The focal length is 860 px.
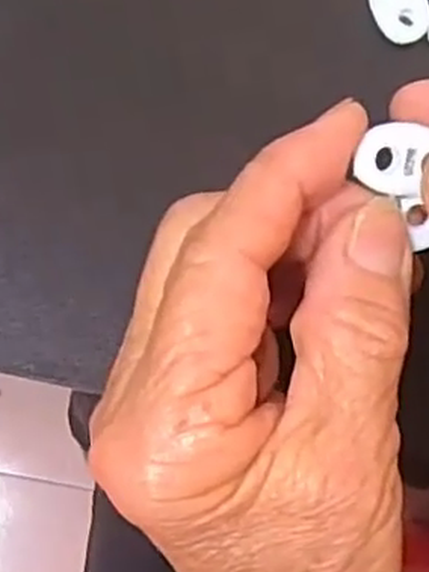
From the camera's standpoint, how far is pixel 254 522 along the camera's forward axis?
0.167 m

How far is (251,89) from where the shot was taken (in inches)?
9.98

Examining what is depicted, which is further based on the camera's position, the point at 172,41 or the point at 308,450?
the point at 172,41

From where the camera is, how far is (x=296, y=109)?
0.831 feet

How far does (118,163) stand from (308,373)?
98 millimetres

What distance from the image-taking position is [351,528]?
16.7 cm

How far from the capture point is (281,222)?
0.171 metres

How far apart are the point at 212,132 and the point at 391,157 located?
7.7 cm

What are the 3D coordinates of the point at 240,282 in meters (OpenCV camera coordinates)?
(0.005, -0.001, 0.166)

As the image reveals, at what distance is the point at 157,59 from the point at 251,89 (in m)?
0.028

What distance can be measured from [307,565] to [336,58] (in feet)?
0.494

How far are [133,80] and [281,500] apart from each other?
0.442 feet

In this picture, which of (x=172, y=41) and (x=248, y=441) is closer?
(x=248, y=441)

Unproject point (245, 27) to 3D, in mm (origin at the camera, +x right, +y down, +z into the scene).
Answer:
(9, -75, 256)

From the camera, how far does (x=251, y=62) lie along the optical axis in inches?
10.02

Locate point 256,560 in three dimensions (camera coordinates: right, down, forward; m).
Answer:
(0.008, 0.054, 0.168)

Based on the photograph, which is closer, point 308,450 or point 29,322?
point 308,450

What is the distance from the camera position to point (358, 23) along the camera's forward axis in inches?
10.11

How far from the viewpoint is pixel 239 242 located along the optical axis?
16.8cm

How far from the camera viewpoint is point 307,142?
0.178m

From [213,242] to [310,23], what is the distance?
116mm
